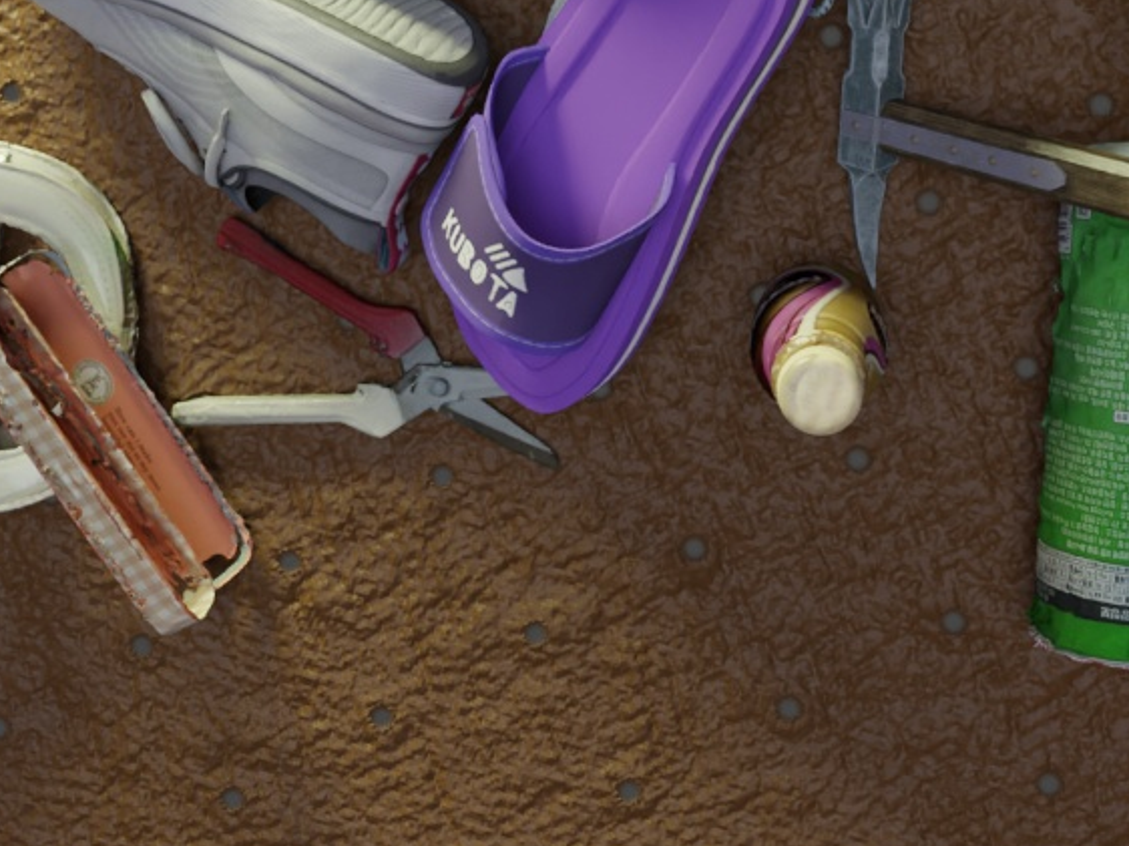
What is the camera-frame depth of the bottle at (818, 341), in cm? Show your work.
Edge pixels: (817, 266), (817, 437)
Real size parallel to the image plane: about 7.2 cm
Size in pixels = 437 - 266 = 171 px
Focal length: about 1840 px
Depth = focal length * real size / size in pixels = 1840 * 7.2 / 171 = 77.5 cm
